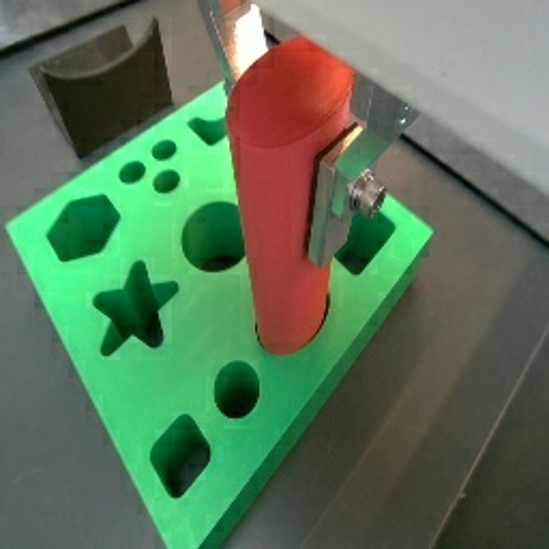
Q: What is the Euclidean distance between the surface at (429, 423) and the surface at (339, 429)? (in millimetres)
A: 64 mm
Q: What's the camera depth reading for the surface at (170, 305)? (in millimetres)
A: 221 mm
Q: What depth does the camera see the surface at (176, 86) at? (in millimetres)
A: 426 mm
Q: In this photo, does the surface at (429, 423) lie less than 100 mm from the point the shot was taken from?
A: no
